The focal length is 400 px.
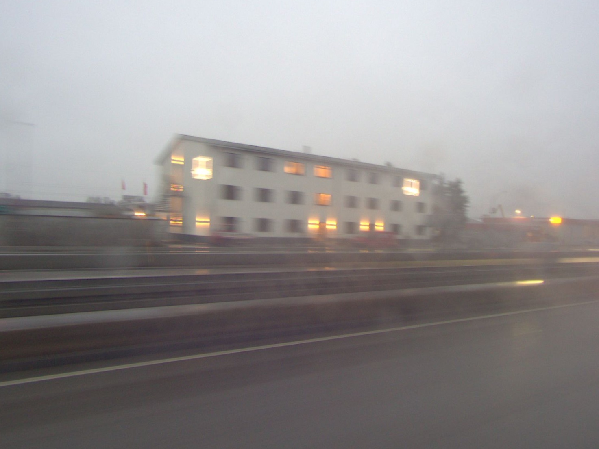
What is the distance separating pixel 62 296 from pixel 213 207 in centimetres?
3224

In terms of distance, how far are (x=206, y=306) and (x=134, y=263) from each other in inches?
71.8

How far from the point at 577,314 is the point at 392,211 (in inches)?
1712

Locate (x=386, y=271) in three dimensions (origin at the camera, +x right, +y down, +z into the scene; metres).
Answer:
(1.72, 0.90, 7.97)

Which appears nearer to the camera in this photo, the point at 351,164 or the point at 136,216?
the point at 136,216

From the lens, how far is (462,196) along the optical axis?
5784 centimetres

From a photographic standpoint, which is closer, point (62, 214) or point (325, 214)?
point (62, 214)

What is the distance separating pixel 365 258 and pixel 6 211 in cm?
2588

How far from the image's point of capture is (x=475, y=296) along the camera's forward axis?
31.0 ft

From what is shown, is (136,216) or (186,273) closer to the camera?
(186,273)

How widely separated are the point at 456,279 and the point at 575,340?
3217mm

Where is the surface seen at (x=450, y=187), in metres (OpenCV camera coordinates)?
(21.56, -5.01, 58.40)

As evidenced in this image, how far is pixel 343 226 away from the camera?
151ft

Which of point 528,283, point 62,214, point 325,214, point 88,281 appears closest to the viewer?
point 88,281

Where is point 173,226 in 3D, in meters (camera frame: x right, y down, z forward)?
(-13.89, 0.18, 43.59)

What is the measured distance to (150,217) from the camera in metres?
29.5

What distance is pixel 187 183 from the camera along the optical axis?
4024 centimetres

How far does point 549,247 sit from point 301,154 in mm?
32146

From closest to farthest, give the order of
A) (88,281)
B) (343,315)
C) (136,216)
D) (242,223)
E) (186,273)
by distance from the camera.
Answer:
1. (88,281)
2. (186,273)
3. (343,315)
4. (136,216)
5. (242,223)

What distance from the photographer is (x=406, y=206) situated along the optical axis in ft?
171

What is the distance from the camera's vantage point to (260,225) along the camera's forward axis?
39780 millimetres

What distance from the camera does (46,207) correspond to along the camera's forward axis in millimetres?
30706

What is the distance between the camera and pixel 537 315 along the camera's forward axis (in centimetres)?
750
